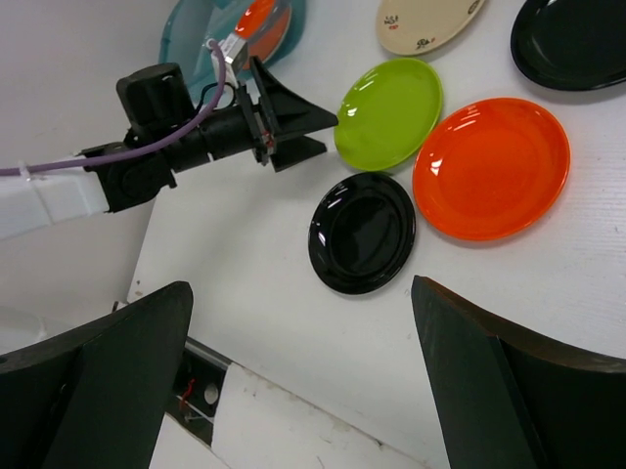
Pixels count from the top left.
1. Should the TCP slide left or right to align with the black plate at (362,234)?
right
2. State the lateral offset of the lime green plate at (389,111) with respect to the gripper tips.
4.0 inches to the right
